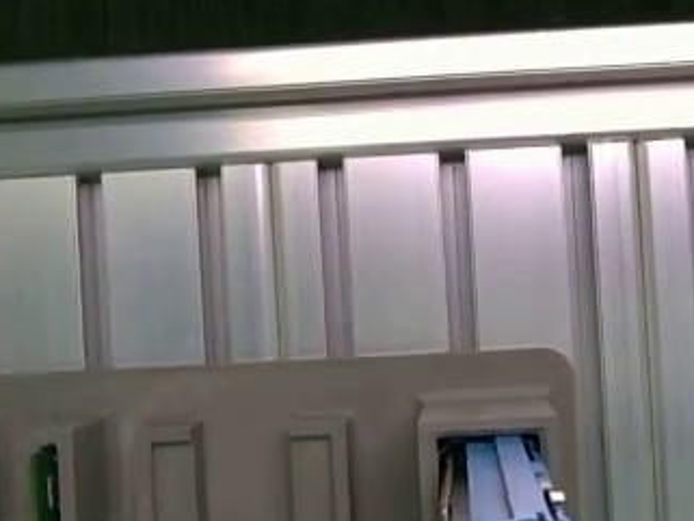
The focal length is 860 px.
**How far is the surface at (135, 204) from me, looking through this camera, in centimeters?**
28.8 centimeters

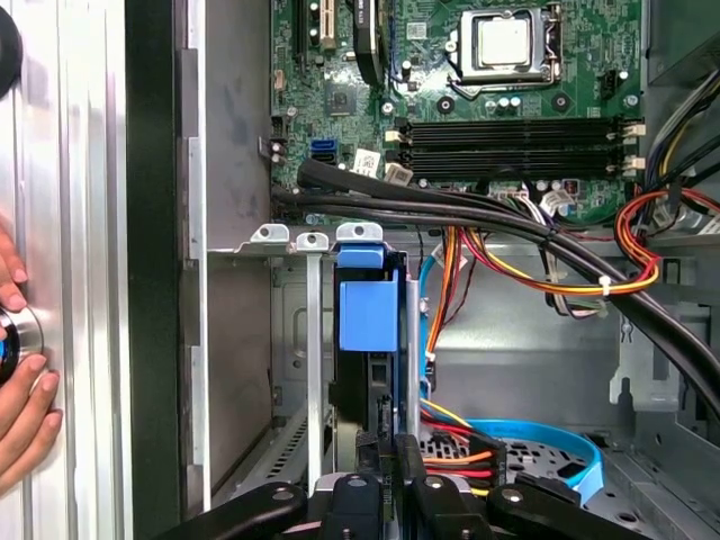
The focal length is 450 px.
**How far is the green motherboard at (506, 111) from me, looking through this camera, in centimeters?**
29.9 centimeters

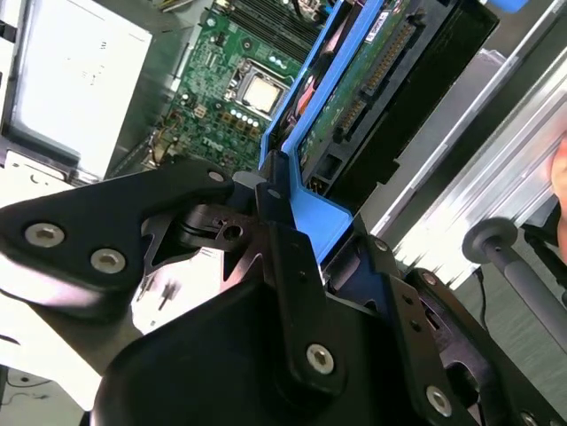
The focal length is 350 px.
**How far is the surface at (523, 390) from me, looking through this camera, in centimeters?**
8.6 centimeters

